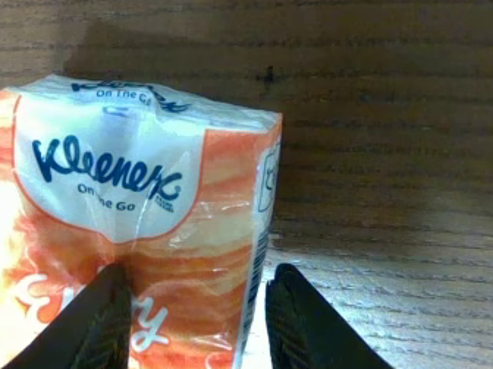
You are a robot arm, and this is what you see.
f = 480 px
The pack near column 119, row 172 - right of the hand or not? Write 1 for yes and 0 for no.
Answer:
0
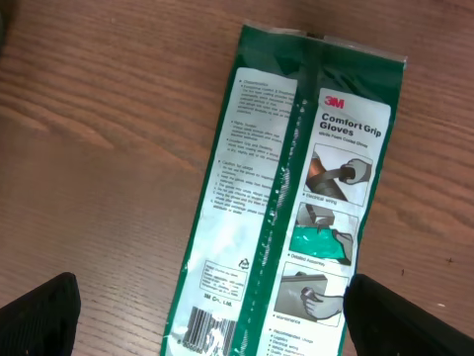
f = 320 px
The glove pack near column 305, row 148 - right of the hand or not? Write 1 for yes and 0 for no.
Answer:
1
